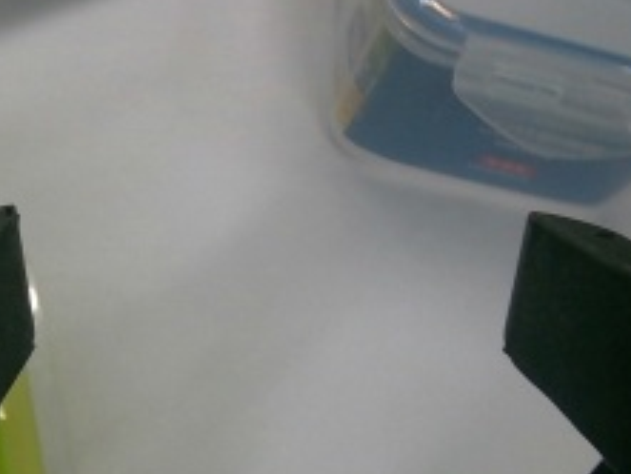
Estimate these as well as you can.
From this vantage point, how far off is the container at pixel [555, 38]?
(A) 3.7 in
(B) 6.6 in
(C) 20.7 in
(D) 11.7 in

B

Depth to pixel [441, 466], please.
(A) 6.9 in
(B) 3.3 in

A

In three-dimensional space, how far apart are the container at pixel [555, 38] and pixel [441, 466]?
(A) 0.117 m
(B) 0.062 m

A

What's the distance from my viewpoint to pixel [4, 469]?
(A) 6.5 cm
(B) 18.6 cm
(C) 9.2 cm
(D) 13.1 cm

D

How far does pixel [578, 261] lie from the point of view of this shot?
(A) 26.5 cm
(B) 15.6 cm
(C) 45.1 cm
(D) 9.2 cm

D

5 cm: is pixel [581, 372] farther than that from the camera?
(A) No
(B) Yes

B

